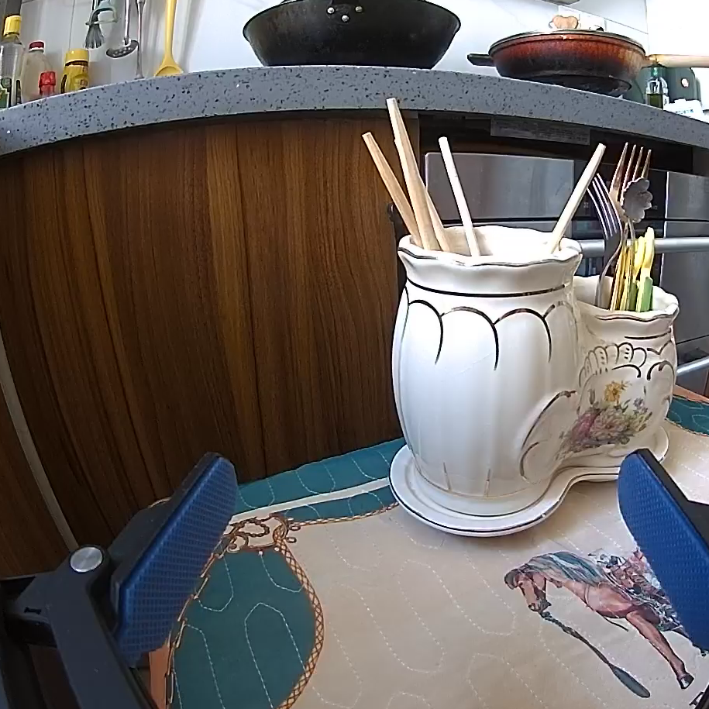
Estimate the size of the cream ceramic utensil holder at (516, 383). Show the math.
Real span ≈ 14.2 cm
Edge pixels: (528, 506), (539, 231)
Span in pixels = √((539 - 528)² + (506 - 231)²) = 275 px
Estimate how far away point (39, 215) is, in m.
0.336
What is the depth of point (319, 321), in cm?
48.3
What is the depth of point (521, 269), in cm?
18.3
